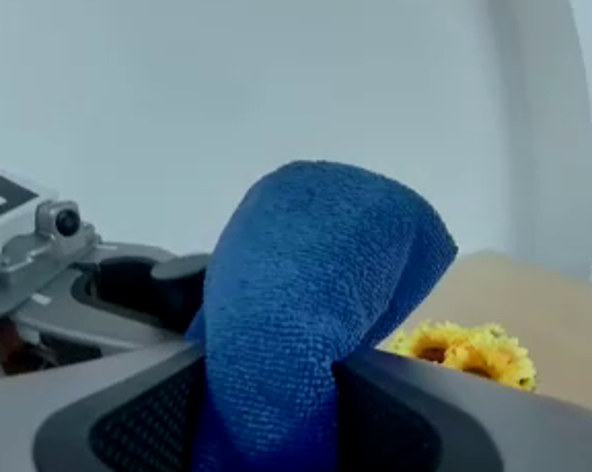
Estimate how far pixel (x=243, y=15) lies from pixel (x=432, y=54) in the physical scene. That's roughly 23.0 in.
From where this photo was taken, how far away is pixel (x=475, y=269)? Approximately 34.8 in.
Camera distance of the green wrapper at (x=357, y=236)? I can't tell, because I don't see any green wrapper.
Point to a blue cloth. (x=297, y=347)
